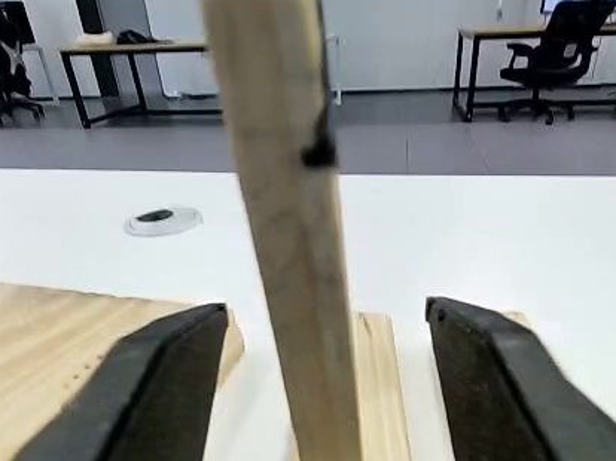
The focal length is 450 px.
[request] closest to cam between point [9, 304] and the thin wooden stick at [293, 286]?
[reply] The thin wooden stick at [293, 286].
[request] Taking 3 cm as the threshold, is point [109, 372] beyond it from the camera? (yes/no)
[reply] Yes.
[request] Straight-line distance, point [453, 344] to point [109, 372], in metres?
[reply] About 0.059 m.
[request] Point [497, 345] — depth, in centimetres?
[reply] About 6.6 cm.
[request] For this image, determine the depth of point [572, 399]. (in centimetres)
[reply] About 5.6 cm.
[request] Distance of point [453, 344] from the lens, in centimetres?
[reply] About 8.4 cm.
